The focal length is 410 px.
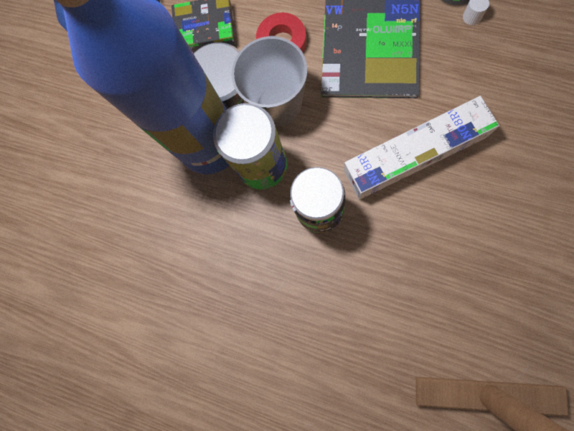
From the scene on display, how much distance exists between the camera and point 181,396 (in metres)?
0.502

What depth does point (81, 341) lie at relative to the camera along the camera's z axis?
1.733ft

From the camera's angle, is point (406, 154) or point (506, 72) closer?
point (406, 154)

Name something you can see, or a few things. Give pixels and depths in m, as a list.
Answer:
- can (251, 145): 0.419 m
- box (420, 147): 0.484 m
- jar (318, 199): 0.425 m
- cup (271, 77): 0.540 m

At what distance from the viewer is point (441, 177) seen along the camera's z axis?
0.514 meters

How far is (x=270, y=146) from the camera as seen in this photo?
0.420m

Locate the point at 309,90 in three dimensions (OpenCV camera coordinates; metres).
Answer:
(0.031, -0.169, 0.553)

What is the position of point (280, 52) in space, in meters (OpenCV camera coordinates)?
(-0.008, -0.197, 0.494)

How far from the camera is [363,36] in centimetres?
54.8

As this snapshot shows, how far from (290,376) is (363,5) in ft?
1.614

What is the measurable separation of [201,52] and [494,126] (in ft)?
1.240

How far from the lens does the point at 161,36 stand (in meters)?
0.312

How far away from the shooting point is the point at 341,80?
54.0cm

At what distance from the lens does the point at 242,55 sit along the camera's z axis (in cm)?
48.1

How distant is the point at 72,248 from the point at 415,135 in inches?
18.45

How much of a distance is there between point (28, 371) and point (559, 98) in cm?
76.1

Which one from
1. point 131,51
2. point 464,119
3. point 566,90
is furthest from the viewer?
point 566,90

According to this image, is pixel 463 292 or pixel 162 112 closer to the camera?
pixel 162 112
